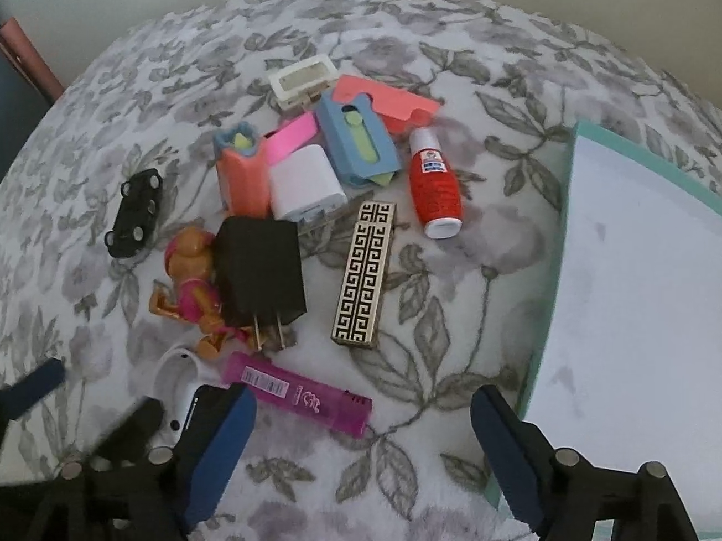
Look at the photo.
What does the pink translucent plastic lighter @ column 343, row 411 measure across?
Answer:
19 millimetres
